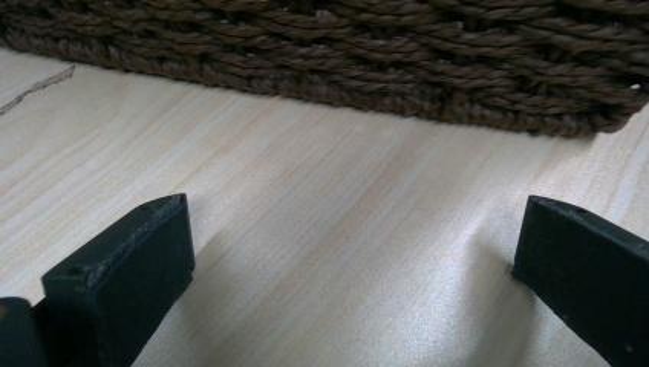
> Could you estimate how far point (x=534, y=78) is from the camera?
About 10.7 centimetres from the camera.
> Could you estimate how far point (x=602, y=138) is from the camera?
About 12.0 centimetres from the camera.
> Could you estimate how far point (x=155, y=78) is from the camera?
About 13.6 centimetres from the camera.
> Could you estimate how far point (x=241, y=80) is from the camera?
About 12.8 centimetres from the camera.
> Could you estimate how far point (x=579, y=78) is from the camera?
About 10.4 centimetres from the camera.
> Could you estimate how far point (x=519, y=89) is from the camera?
About 11.2 centimetres from the camera.
